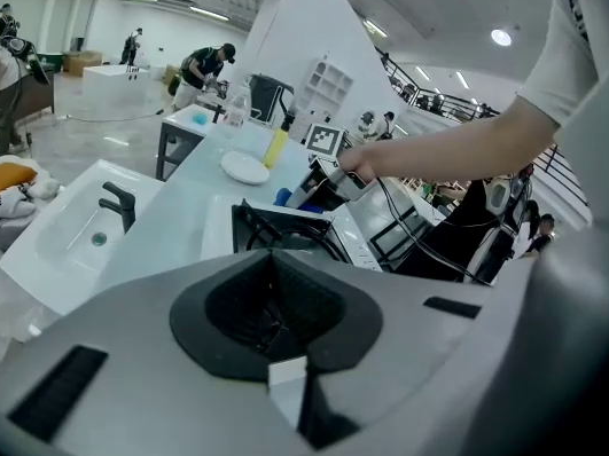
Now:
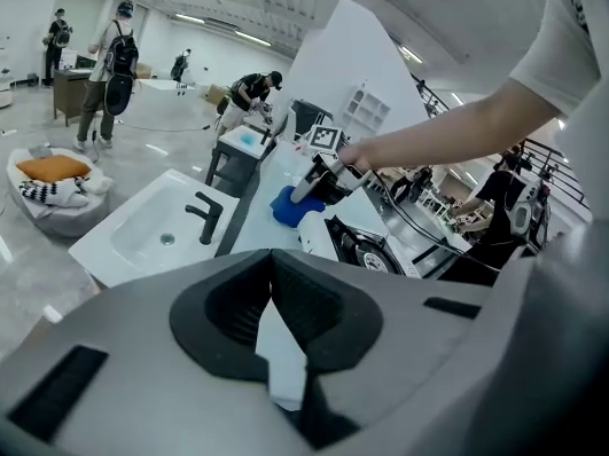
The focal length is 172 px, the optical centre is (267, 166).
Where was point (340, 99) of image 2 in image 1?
[301, 71]
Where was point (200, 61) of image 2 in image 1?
[154, 41]
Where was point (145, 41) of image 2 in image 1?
[94, 27]
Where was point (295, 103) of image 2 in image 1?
[252, 78]
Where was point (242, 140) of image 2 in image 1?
[194, 120]
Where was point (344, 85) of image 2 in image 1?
[305, 57]
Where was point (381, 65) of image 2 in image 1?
[343, 37]
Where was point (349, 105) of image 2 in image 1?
[311, 78]
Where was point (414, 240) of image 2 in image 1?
[383, 209]
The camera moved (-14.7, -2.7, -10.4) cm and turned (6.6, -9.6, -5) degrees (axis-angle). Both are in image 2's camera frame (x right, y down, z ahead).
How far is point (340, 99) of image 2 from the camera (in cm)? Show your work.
In image 1: (301, 71)
Lens distortion: too large to triangulate
Depth ≈ 348.1 cm
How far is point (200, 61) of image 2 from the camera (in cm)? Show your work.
In image 1: (154, 41)
Lens distortion: too large to triangulate
Depth ≈ 497.8 cm
